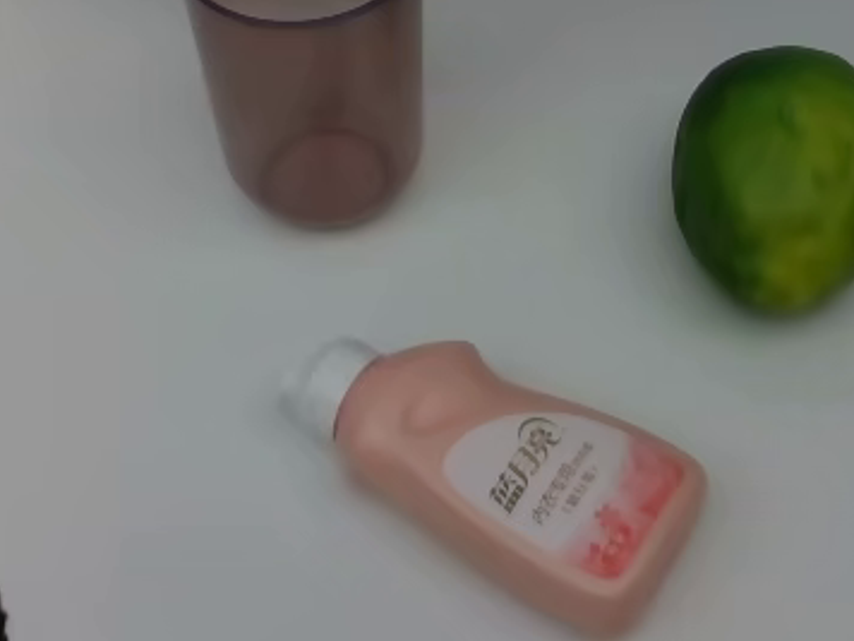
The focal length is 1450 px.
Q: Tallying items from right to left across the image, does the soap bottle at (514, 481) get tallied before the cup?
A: yes
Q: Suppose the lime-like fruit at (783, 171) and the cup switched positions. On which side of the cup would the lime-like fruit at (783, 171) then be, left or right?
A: left
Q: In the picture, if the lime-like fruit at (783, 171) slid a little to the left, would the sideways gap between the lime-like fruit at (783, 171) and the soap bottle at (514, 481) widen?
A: no
